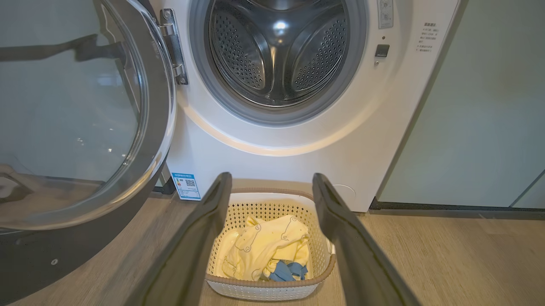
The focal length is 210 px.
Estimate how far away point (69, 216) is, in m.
0.20
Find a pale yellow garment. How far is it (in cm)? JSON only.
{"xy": [271, 241], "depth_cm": 44.8}
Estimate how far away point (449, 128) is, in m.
0.44
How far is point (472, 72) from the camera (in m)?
0.37
